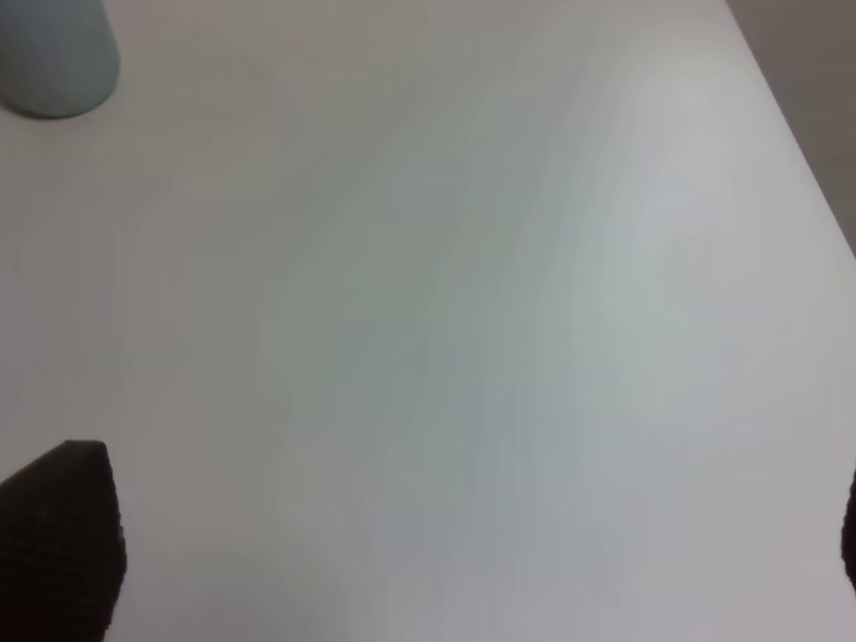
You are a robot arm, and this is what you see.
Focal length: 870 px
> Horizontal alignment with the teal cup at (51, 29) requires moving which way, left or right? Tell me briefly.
In this image, the teal cup at (51, 29) sits on the gripper's left.
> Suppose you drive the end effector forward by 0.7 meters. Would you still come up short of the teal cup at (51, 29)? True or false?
False
